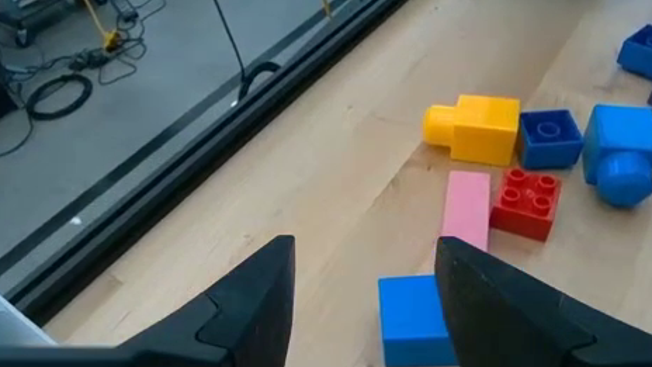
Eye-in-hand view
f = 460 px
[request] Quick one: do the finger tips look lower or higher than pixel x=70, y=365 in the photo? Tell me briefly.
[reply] The finger tips are higher in the photo.
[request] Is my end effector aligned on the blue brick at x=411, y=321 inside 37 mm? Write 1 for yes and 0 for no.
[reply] 0
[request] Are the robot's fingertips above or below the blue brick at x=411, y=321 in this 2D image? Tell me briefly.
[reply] The robot's fingertips appear above the blue brick at x=411, y=321 in the 2D image.
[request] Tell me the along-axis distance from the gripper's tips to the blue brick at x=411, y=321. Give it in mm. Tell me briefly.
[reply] Around 69 mm forward.
